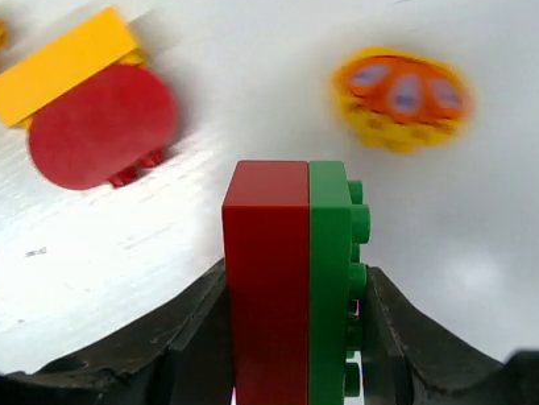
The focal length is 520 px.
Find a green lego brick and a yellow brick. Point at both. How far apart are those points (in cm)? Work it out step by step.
Green lego brick: pixel (339, 214), depth ≈ 11.6 cm
Yellow brick: pixel (102, 41), depth ≈ 21.0 cm
Offset across the image ≈ 11.8 cm
Depth offset = 21.0 - 11.6 = 9.4 cm
Straight-line distance = √(offset across the image² + depth offset²) = √(11.8² + 9.4²) = 15.1 cm
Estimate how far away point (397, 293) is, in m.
0.12
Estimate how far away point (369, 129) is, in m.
0.23
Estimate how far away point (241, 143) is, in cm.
25.3
